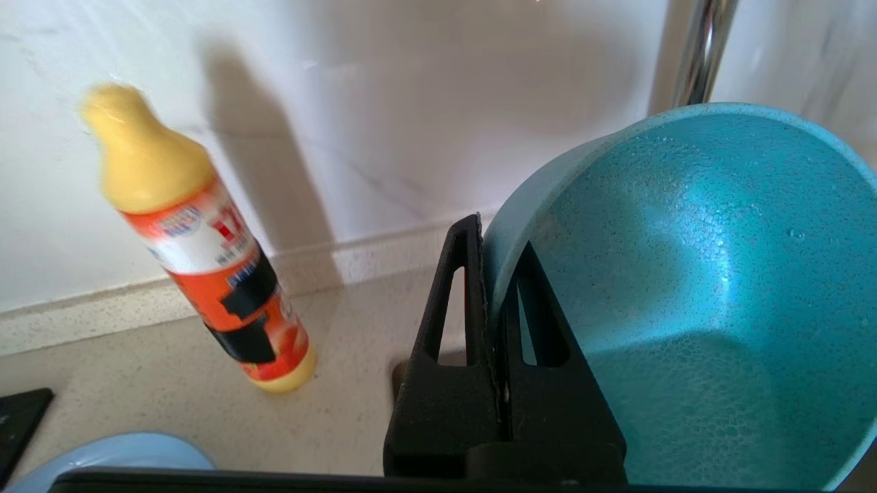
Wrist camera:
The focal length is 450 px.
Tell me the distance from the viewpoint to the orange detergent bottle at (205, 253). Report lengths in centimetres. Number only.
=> 25.8
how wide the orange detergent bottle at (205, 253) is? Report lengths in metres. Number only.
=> 0.054
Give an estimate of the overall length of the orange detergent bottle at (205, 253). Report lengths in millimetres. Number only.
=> 236
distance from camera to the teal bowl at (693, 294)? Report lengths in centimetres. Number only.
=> 17.5
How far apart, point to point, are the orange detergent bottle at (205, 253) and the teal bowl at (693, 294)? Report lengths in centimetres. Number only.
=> 25.0
